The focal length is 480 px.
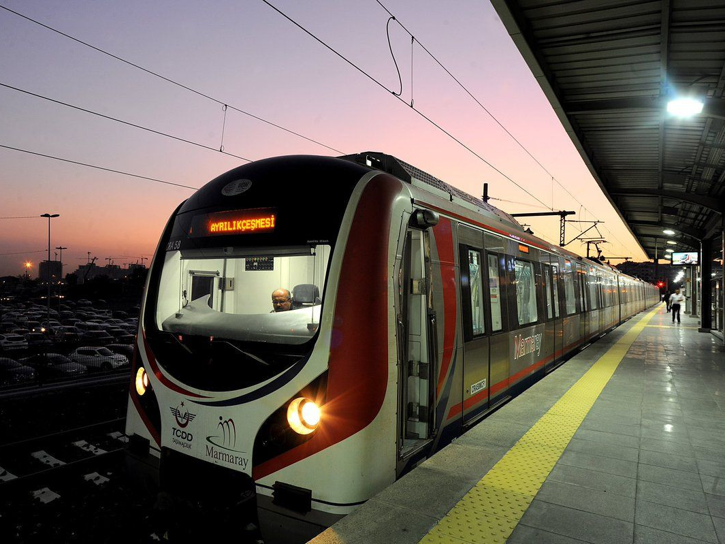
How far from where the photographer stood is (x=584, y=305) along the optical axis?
43.1 feet

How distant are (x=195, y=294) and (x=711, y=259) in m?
22.6

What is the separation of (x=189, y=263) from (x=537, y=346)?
19.6 feet

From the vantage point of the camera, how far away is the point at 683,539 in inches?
125

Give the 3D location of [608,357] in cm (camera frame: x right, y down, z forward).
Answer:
(612, 212, 1205)

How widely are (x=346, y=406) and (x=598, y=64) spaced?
7481 mm

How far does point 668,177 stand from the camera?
13490mm

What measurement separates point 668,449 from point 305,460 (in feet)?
13.5

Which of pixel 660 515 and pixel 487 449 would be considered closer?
pixel 660 515

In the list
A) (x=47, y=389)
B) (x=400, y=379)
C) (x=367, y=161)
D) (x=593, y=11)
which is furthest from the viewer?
(x=47, y=389)

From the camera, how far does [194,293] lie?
4108mm

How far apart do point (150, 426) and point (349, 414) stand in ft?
5.85

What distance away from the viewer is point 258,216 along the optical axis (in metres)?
3.71

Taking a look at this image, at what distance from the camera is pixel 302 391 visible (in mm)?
3127

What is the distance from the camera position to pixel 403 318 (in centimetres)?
384

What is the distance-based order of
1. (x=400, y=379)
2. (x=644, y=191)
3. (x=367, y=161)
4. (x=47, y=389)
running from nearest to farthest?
(x=400, y=379) < (x=367, y=161) < (x=47, y=389) < (x=644, y=191)

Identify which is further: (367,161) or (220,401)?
(367,161)

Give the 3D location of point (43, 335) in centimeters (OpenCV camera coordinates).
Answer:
(-1813, 360, 2657)

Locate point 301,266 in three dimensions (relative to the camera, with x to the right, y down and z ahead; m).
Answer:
(-0.46, -0.04, 3.57)

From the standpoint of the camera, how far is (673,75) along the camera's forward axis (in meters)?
7.86

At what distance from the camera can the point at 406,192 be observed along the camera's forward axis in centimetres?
391

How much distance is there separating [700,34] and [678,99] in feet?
2.86

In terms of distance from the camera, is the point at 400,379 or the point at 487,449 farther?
the point at 487,449
